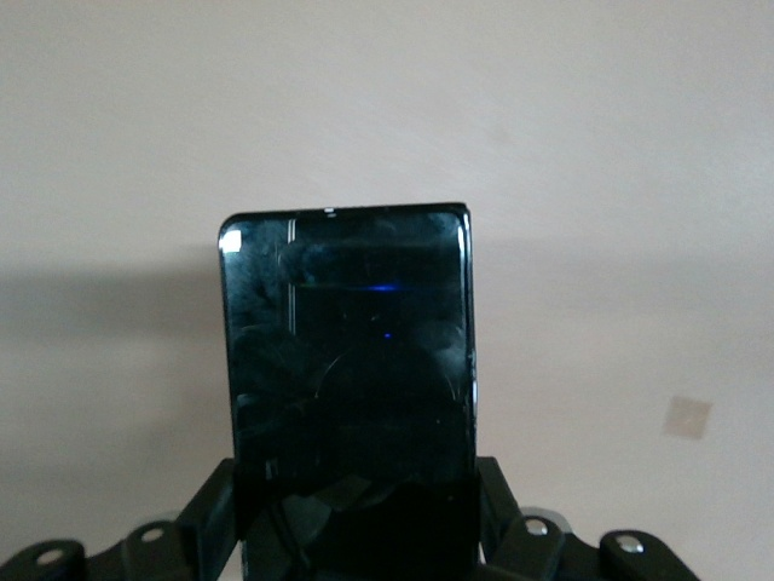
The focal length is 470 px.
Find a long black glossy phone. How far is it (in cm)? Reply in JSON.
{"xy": [347, 299], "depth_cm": 13.4}
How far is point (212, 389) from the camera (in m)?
0.226
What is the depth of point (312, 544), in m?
0.139
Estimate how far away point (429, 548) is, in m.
0.136
